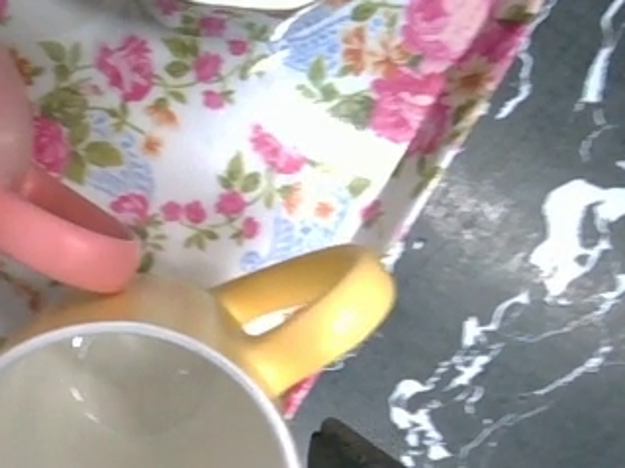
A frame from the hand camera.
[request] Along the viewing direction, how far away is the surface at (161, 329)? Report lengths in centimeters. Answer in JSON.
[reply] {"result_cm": 16.9}
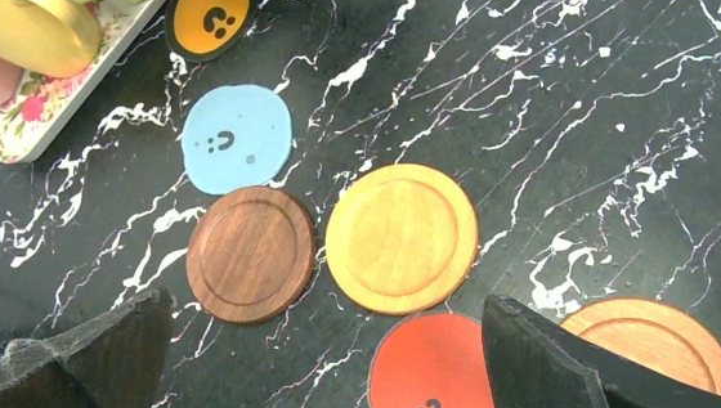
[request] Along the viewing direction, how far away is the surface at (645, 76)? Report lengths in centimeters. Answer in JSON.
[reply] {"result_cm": 31.8}
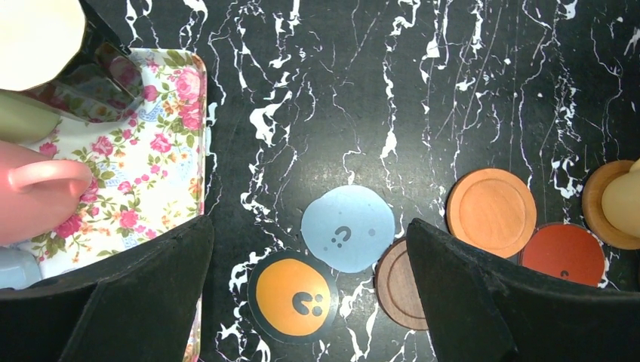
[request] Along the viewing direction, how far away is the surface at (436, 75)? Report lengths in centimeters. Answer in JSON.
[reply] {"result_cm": 33.1}
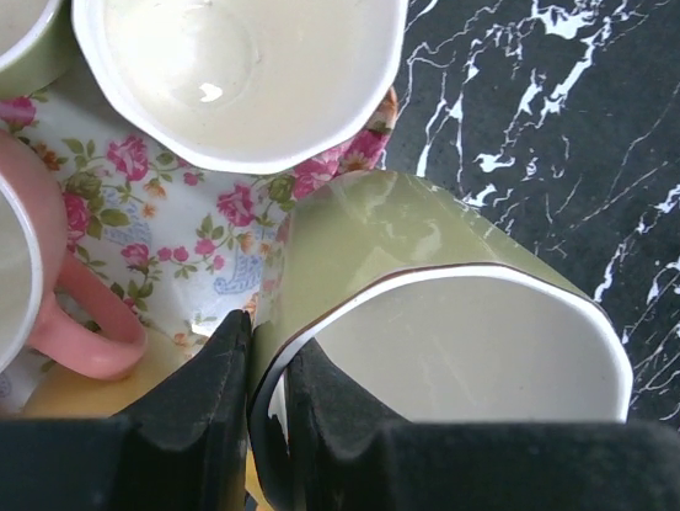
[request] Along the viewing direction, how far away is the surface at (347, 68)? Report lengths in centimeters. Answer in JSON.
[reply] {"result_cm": 15.1}
